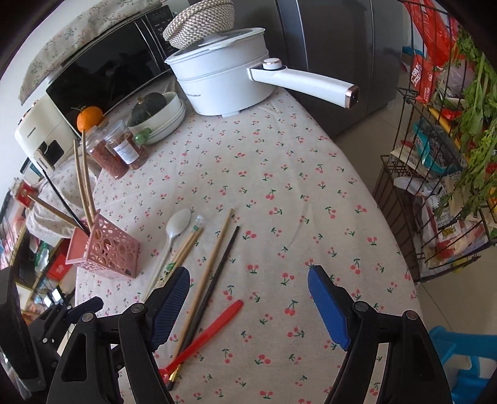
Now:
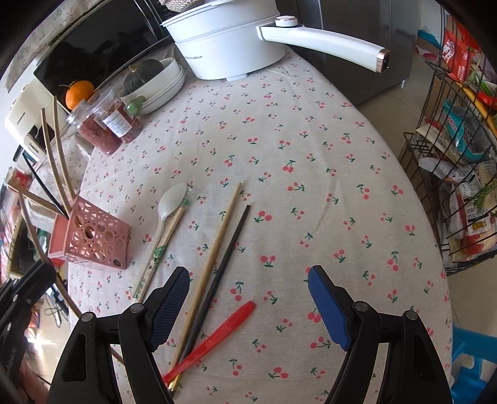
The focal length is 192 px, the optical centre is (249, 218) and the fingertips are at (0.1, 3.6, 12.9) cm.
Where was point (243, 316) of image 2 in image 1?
[234, 312]
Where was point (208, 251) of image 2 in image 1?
[206, 262]
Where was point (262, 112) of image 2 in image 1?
[251, 148]
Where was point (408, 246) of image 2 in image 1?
[370, 254]
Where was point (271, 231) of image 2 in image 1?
[255, 246]
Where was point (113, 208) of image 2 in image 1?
[123, 227]
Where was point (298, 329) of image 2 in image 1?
[277, 322]
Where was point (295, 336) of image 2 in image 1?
[274, 328]
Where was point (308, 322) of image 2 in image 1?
[284, 316]
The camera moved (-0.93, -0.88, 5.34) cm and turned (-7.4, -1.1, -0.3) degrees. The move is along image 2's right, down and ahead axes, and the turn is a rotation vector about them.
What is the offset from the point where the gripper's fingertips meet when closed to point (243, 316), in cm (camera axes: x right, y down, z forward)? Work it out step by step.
Match in image 1: (234, 312)
Lens distortion: small
Corrected for the turn = (234, 312) rotated by (7.4, 1.1, 0.3) degrees = (238, 283)
Disparity in y = 283 - 316 = -33 px
Pixels from centre = 283 - 218 = 65 px
Depth = (focal length * move down - pixels from centre * move ahead) / disparity = (192 * (-0.88) - 65 * 5.34) / (-33) = (-168.96 - 347.1) / (-33) = -516.06 / (-33) = 15.6 cm
Right of the camera ≈ -0.5 cm
Down from the camera ≈ 8.8 cm
From the fingertips = (right, down, depth) - fingertips = (-0.5, 8.8, 15.6) - (0.1, 3.6, 12.9) = (-0.6, 5.2, 2.7) cm
Between the fingers? no
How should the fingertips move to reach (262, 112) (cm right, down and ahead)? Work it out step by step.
Match in image 1: (251, 148)
Lens distortion: too large to triangulate
Estimated depth ≈ 24.9 cm
Right of the camera ≈ 1.8 cm
Down from the camera ≈ -15.4 cm
From the fingertips = (right, down, depth) - fingertips = (1.8, -15.4, 24.9) - (0.1, 3.6, 12.9) = (1.7, -19.0, 12.0) cm
Between the fingers? no
